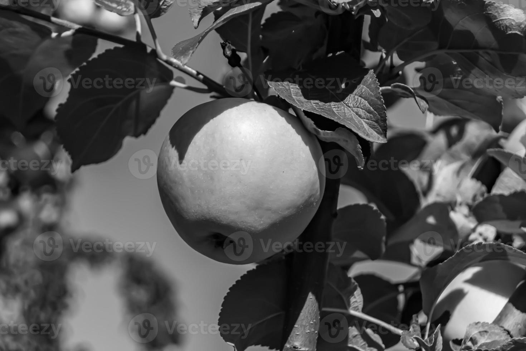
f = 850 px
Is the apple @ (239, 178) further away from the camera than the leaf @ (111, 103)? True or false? false
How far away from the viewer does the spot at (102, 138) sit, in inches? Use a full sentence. The estimated depth of the spot at (102, 138) from the camera is 16.7 in.
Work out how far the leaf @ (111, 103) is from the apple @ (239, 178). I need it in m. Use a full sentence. The real-world distance between the leaf @ (111, 103) and the apple @ (239, 178) is approximately 0.102 m.
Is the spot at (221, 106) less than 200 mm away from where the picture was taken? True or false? false
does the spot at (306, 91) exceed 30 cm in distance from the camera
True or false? true
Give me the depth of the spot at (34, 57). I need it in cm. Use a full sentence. The spot at (34, 57) appears at a camera distance of 42.3 cm.
